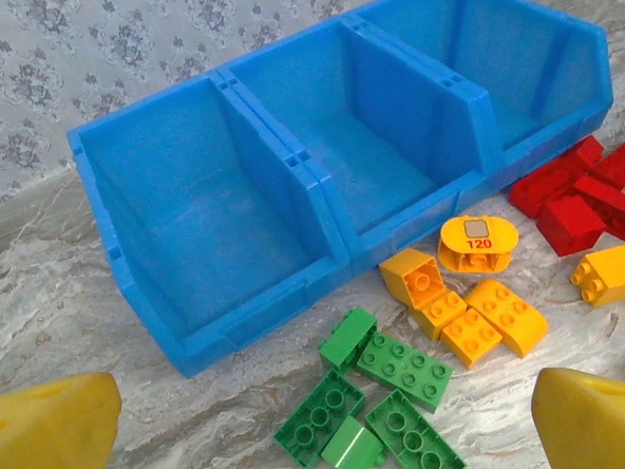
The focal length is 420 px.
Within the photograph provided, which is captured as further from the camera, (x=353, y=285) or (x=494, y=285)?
(x=353, y=285)

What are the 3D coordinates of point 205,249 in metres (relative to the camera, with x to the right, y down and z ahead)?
(-0.107, 0.015, 0.416)

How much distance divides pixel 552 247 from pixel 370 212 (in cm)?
16.9

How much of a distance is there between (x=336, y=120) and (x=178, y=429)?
0.374 metres

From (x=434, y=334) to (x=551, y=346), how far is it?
0.091 metres

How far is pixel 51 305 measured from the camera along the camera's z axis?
40.4 centimetres

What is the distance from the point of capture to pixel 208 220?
0.439 meters

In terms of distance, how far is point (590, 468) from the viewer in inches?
2.88

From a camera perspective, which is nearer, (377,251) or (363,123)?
(377,251)

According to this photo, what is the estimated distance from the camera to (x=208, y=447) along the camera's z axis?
12.02 inches

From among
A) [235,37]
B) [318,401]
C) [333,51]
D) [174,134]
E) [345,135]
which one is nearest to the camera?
[318,401]

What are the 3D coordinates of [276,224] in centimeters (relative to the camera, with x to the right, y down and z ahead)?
(-3.7, -1.0, 42.4)

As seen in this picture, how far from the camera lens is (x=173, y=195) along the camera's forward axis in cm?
46.8

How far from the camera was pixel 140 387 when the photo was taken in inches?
13.43

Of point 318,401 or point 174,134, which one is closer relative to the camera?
point 318,401

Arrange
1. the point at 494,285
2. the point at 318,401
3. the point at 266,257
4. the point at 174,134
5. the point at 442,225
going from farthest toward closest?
1. the point at 174,134
2. the point at 266,257
3. the point at 442,225
4. the point at 494,285
5. the point at 318,401

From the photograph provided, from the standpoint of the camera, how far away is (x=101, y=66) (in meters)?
0.501

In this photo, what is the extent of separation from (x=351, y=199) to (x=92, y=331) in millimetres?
278

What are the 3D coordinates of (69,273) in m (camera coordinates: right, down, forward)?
(-0.251, 0.040, 0.426)

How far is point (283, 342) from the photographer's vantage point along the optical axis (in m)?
0.348

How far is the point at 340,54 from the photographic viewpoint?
46.2 cm

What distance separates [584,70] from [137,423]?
0.504 meters

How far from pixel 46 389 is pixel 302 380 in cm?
26.1
